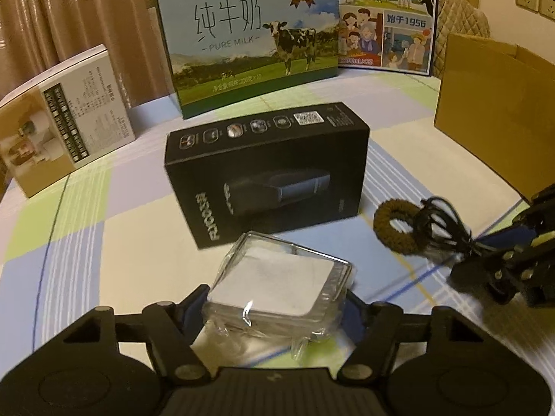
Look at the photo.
Of the cardboard box seen at (67, 117) and the black product box seen at (269, 172), the one with the larger depth is the cardboard box.
The real-world length of the black product box seen at (269, 172) comes to approximately 12 centimeters.
The real-world width of the black product box seen at (269, 172) is close to 9 centimeters.
